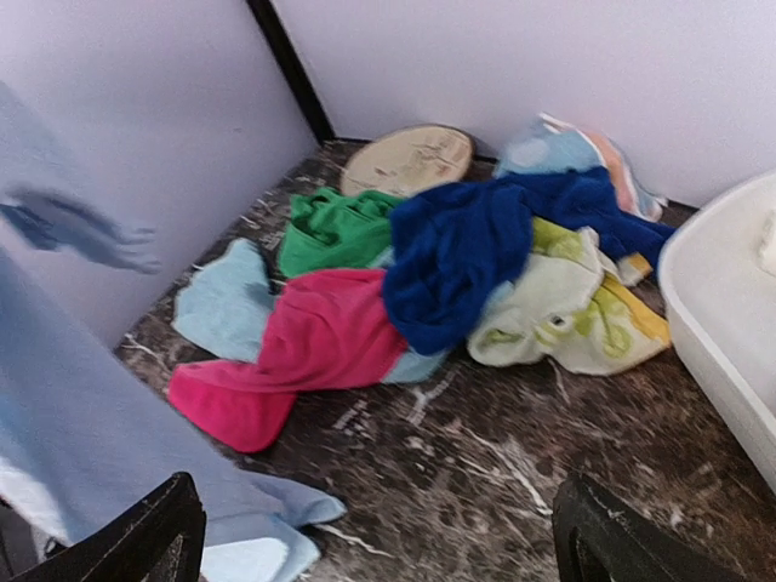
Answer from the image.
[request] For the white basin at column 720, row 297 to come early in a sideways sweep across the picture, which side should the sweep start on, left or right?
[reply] right
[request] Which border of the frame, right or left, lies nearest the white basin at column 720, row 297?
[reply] right
